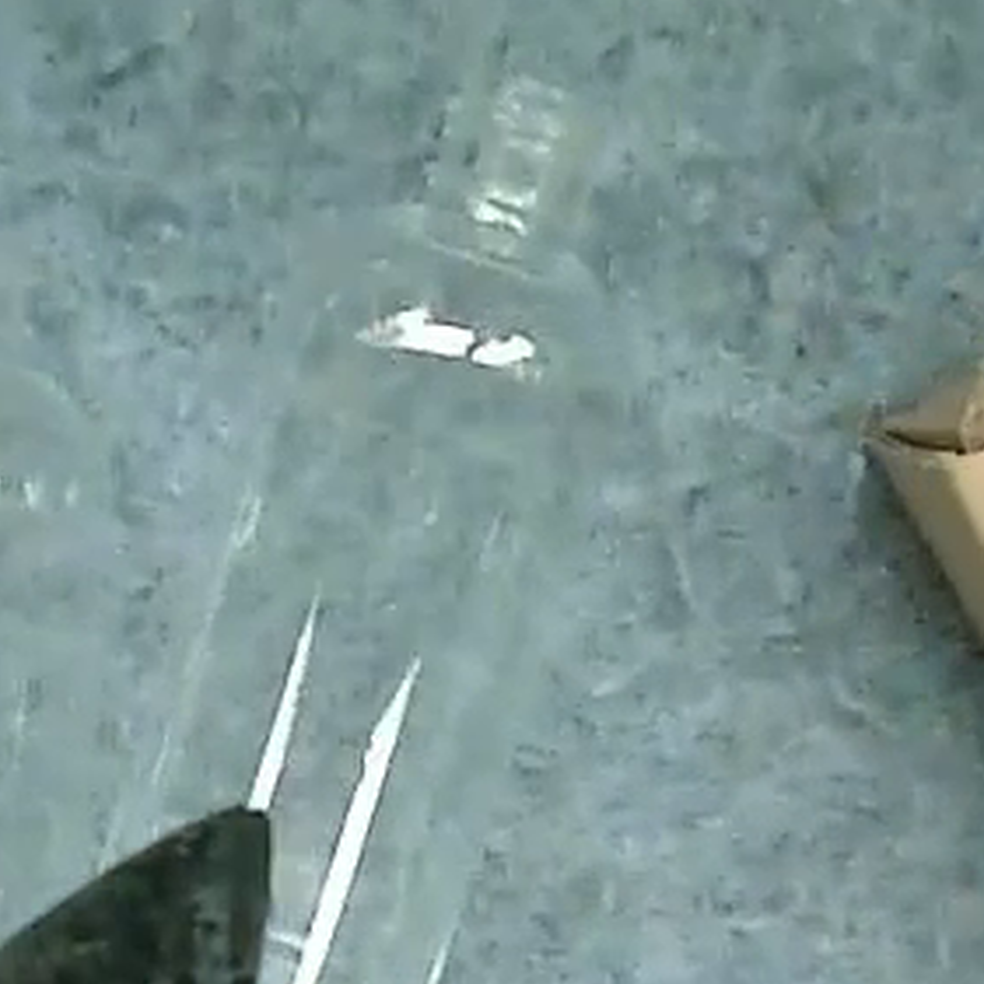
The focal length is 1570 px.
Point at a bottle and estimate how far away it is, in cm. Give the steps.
Pixel: (355, 674)
Endpoints: (232, 527), (526, 617)
Apparent span = sqrt((526 - 232)**2 + (617 - 527)**2) = 307 px
Real span ~ 3.9 cm
Depth = focal length * real span / apparent span = 1570 * 3.9 / 307 = 19.9 cm
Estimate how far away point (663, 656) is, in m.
0.20
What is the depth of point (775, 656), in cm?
19.9
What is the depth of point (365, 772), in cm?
20.4
